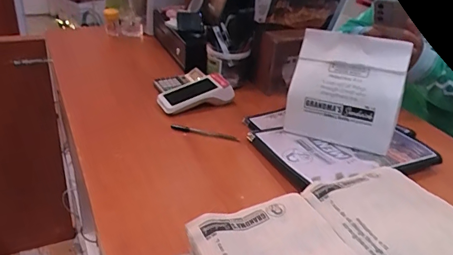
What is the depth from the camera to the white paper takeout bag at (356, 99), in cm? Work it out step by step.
Edges: (366, 35), (339, 144)
Actual size across the line of sight: about 22.4 cm
Apparent size = sqrt((366 - 339)^2 + (144 - 35)^2) = 112 px
Focal length: about 400 px
Distance from the camera = focal length * actual size / apparent size = 400 * 22.4 / 112 = 80.0 cm
